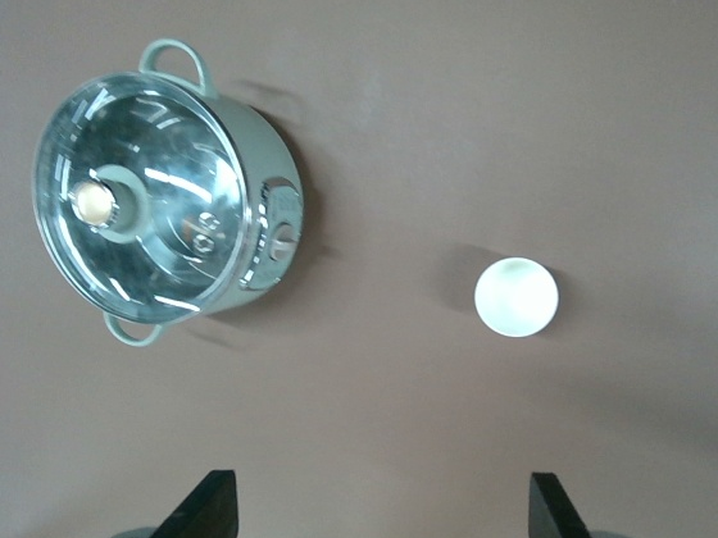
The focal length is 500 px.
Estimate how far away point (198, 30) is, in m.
0.573
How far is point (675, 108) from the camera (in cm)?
48.8
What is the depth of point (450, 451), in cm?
60.7
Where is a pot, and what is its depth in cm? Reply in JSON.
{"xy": [169, 187], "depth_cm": 54.8}
